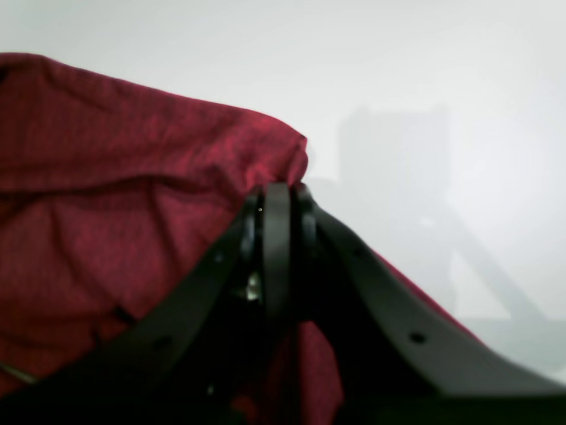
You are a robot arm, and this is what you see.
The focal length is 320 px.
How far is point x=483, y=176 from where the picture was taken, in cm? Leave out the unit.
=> 11.9
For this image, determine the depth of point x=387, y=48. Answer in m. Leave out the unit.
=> 0.123
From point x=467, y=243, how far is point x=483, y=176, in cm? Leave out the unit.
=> 2.6
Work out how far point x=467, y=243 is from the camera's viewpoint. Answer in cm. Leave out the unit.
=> 12.0
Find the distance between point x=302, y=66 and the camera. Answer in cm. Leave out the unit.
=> 12.6
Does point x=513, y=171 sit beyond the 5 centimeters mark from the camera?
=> yes
